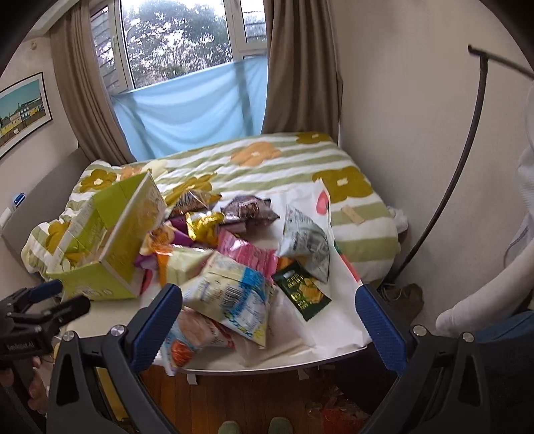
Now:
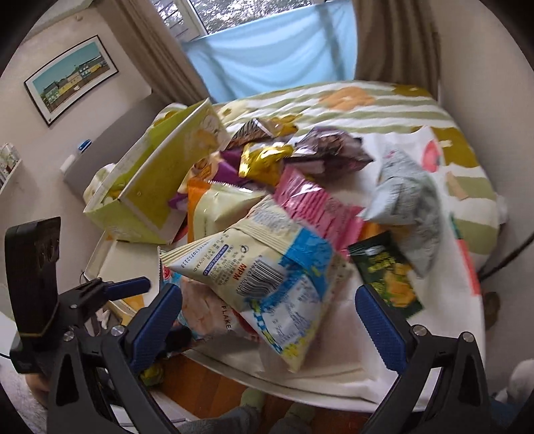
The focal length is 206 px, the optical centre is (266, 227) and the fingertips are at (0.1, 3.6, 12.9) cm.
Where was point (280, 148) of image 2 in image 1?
[214, 216]
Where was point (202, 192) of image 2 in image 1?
[168, 254]
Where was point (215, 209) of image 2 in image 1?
[182, 265]
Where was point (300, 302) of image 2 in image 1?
[254, 305]
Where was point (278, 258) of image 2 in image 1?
[237, 283]
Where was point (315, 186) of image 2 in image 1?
[243, 241]
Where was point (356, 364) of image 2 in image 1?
[299, 339]
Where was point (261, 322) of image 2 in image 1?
[235, 323]
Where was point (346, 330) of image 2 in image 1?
[284, 321]
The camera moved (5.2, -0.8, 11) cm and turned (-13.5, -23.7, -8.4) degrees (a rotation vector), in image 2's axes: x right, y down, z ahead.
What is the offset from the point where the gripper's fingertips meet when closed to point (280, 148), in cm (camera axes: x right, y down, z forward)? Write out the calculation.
Same point in image 1: (214, 216)
Lens distortion: too large to triangulate
Estimated depth ~ 26.9 cm
Right of the camera ~ 1.9 cm
Down from the camera ~ -11.0 cm
From the fingertips = (right, down, depth) - fingertips = (1.9, -11.0, 26.9) - (0.1, 3.6, 12.9) = (1.8, -14.6, 14.0) cm
Between the fingers? no
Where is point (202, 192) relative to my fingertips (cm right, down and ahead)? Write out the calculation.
Same point in image 1: (168, 254)
Lens distortion: too large to triangulate
Estimated depth ~ 22.8 cm
Right of the camera ~ -7.5 cm
Down from the camera ~ -4.1 cm
From the fingertips = (right, down, depth) - fingertips = (-7.5, -4.1, 22.8) - (0.1, 3.6, 12.9) = (-7.6, -7.7, 9.9) cm
Between the fingers? no
